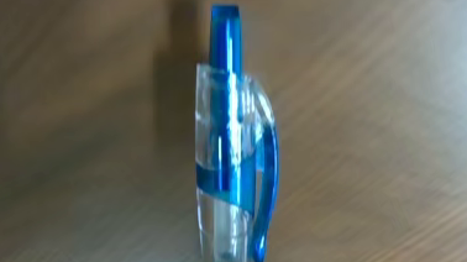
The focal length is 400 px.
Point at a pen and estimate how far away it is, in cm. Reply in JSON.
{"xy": [236, 153], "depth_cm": 8.2}
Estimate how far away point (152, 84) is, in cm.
9.0
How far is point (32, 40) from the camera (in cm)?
8.9
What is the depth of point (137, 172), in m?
0.10
